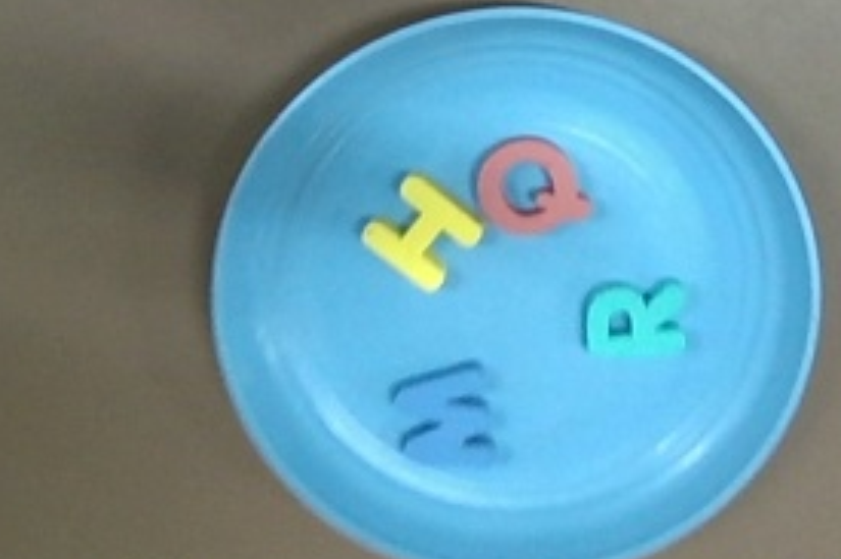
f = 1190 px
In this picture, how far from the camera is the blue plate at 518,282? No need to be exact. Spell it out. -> Forty centimetres
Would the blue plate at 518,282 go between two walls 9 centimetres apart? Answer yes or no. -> No
